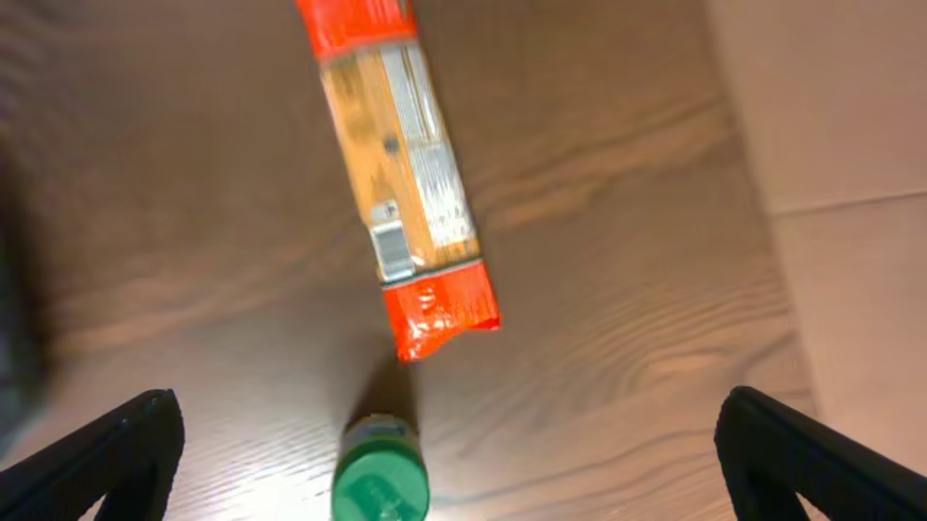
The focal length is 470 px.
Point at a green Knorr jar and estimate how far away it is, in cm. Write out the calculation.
Position in the image: (381, 492)
Endpoints: (338, 467), (423, 467)
Size in pixels = 423 - 338 = 85 px
Physical size ≈ 5.7 cm
Depth = focal length × physical size / size in pixels = 470 × 5.7 / 85 = 31.5 cm
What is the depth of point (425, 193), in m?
0.369
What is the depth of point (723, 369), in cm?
44.9
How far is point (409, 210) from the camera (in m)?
0.367
